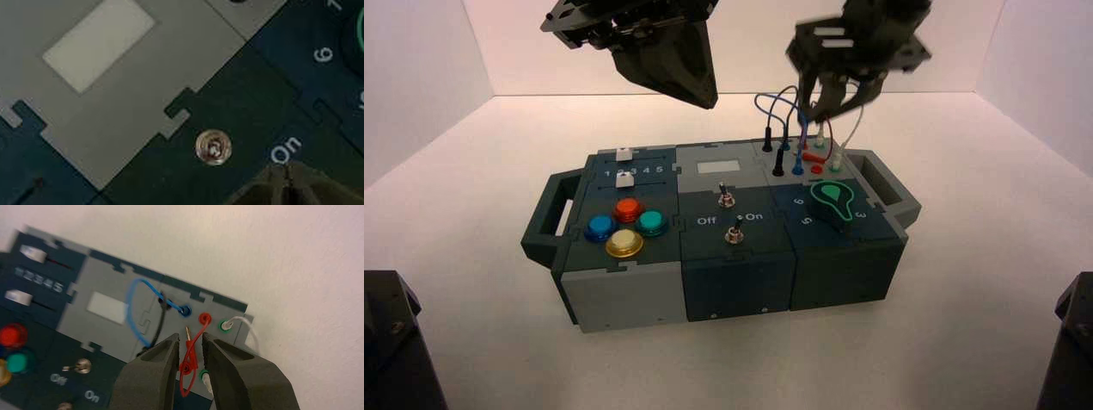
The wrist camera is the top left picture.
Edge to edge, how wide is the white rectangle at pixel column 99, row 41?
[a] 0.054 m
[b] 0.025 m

b

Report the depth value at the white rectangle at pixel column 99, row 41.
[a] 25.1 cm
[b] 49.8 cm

a

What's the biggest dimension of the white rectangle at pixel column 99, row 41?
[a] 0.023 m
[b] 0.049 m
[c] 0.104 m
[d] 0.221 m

b

